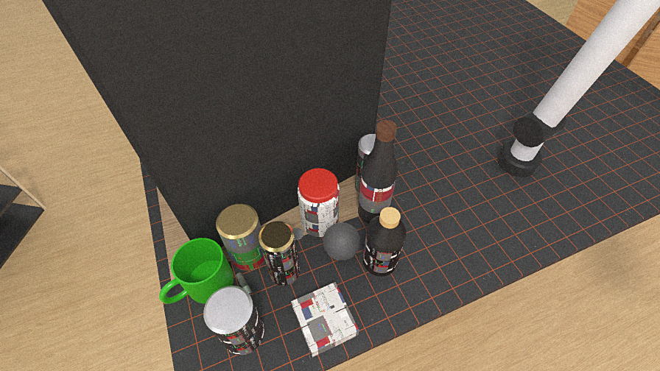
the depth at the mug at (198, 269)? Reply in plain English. The depth is 667 millimeters.
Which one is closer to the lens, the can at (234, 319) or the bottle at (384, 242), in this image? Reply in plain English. Pretty sure it's the can.
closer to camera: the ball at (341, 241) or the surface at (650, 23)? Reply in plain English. The ball at (341, 241) is the nearer one.
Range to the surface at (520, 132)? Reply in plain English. 730 millimeters from the camera.
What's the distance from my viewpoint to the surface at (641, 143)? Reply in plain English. It's about 854 millimeters away.
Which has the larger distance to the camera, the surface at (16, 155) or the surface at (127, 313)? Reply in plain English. The surface at (16, 155) is farther.
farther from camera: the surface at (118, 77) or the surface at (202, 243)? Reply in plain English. The farther one is the surface at (202, 243).
